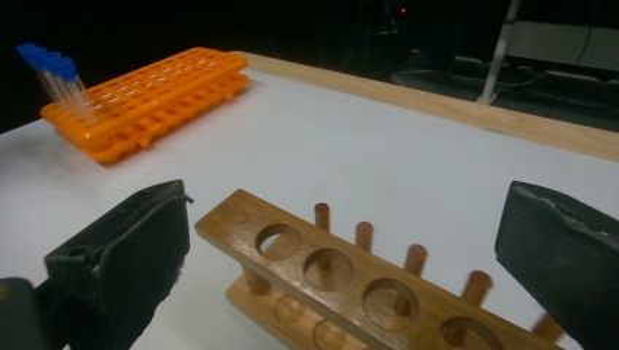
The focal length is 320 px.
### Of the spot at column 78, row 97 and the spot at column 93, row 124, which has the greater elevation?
the spot at column 78, row 97

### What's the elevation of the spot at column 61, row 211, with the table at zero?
roughly 0.000 meters

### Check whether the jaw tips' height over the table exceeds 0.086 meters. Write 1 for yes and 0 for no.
1

